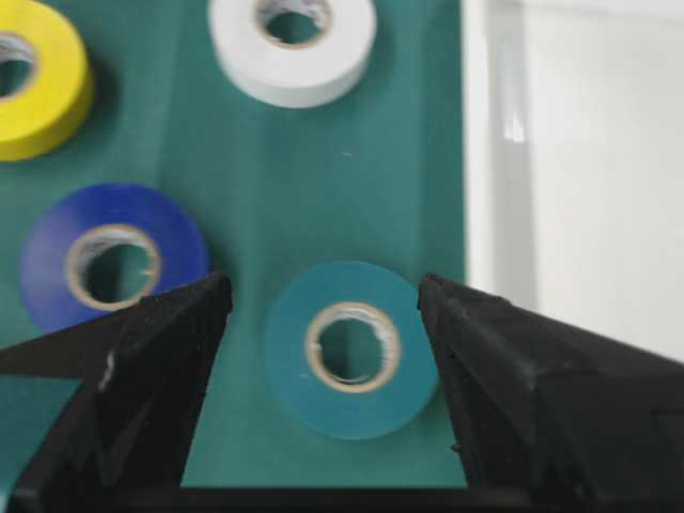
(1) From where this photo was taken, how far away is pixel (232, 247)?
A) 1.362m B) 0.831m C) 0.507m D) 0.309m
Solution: D)
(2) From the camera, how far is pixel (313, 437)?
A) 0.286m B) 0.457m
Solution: A)
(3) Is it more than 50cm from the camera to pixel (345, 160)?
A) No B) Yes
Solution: A)
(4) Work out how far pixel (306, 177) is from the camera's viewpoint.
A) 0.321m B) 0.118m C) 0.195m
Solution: A)
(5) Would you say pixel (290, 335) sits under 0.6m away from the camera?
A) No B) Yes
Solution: B)
